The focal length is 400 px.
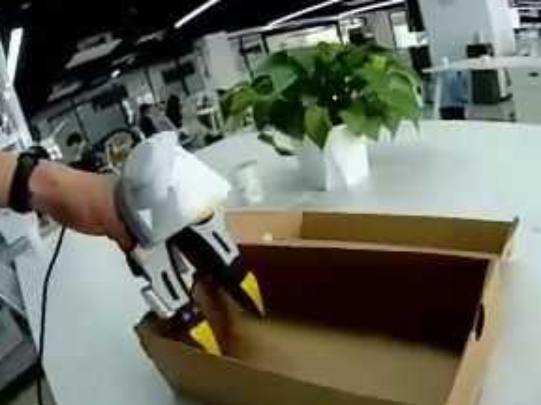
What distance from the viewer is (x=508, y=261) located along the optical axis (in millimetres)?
404

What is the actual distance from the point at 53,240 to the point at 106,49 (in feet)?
17.021

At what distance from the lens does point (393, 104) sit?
27.06 inches

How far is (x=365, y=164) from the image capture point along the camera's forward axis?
2.652ft

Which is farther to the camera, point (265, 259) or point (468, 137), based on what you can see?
point (468, 137)

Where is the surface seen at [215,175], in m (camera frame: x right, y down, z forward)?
(-0.044, -0.022, 0.317)

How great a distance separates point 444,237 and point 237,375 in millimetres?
301

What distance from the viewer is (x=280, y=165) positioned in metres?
1.104

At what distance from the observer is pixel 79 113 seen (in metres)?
5.742

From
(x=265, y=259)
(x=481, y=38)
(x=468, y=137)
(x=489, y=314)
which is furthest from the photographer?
(x=481, y=38)

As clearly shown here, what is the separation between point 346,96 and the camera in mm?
693

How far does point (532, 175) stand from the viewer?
0.607m

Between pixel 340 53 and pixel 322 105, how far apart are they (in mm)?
108

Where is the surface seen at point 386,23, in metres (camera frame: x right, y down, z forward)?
(1.729, -2.981, 5.791)

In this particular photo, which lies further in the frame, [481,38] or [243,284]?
[481,38]

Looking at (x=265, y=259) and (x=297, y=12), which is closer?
(x=265, y=259)

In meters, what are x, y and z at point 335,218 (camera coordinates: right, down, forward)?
(0.088, 0.021, 0.538)

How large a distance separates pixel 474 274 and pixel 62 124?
6445 millimetres

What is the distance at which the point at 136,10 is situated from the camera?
16.162ft

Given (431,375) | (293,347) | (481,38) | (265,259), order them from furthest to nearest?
(481,38) > (265,259) > (293,347) > (431,375)

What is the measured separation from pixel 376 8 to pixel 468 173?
614.4cm

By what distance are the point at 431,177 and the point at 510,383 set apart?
0.517 m

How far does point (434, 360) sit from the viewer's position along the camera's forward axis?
0.303 m
